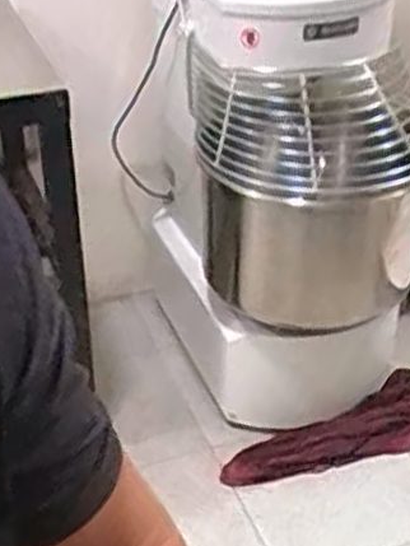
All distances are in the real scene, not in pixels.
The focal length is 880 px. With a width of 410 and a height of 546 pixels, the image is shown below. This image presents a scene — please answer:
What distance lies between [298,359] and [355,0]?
0.69m

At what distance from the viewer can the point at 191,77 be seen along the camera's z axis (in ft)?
5.95

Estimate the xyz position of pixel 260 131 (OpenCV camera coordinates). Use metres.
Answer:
(0.099, -0.246, 1.644)

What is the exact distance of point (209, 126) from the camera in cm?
170.3

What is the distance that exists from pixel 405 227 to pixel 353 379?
33.0 centimetres

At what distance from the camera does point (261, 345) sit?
71.50 inches

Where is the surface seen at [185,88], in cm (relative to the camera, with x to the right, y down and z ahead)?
(-4.1, -36.8, 189.1)

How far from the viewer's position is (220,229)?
1.89m

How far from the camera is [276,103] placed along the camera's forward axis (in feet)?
5.41

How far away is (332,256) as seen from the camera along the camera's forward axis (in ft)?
5.53

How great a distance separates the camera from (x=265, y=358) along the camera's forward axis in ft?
6.07

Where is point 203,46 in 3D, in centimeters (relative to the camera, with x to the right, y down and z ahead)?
(-0.4, -41.9, 176.2)

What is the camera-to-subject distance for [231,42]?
5.604 feet

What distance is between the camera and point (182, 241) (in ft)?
6.91

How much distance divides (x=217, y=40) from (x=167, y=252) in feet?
2.02

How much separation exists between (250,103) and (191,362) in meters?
0.71

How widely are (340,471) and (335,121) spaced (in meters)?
0.69

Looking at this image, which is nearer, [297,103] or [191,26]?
[297,103]

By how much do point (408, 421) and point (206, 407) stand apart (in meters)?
0.48
